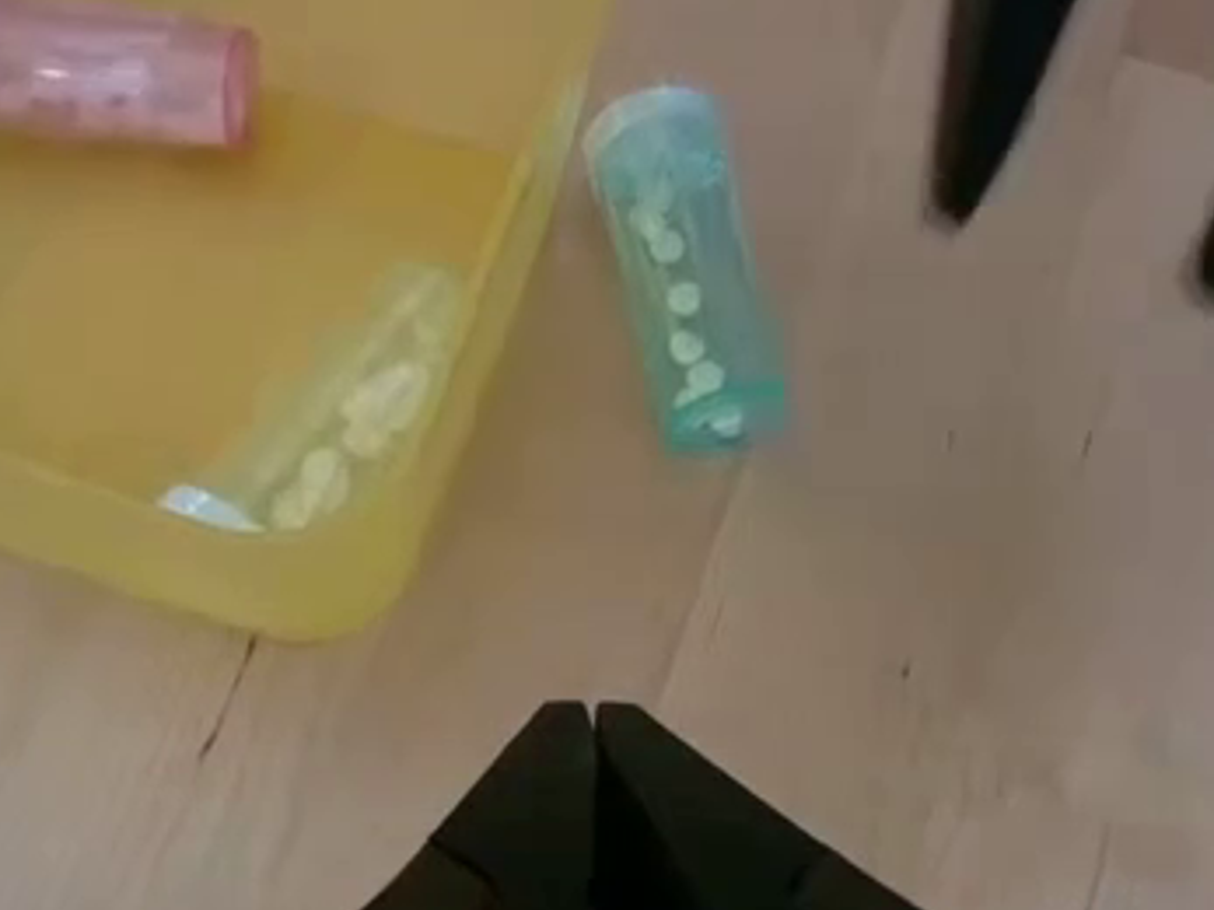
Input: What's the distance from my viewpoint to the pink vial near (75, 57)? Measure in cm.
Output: Approximately 21.1 centimeters.
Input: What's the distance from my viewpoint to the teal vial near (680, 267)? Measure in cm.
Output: Approximately 21.3 centimeters.
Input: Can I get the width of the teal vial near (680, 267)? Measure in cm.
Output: Approximately 2.4 centimeters.
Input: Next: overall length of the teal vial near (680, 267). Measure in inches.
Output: Approximately 2.8 inches.
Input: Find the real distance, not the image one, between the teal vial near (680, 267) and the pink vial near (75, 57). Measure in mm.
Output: Approximately 120 millimeters.
